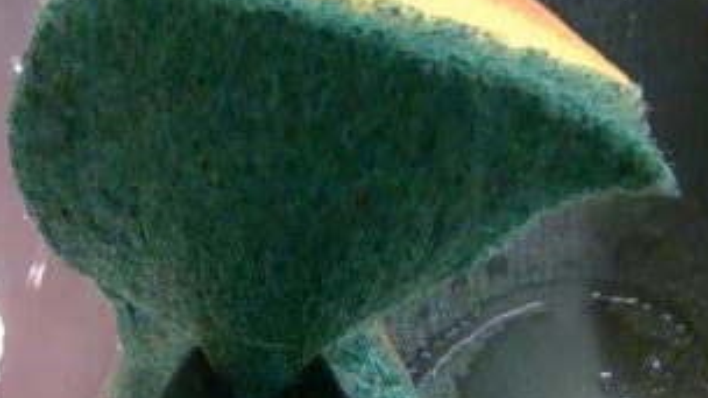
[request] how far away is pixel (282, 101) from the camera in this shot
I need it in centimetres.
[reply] 7.3 cm
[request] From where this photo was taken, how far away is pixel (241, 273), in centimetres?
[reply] 8.2 cm
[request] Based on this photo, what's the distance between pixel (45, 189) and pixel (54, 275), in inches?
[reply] 6.0 in
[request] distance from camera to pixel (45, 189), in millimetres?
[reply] 81 mm
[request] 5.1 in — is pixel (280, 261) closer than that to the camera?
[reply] yes
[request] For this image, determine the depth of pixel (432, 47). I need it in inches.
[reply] 2.8 in
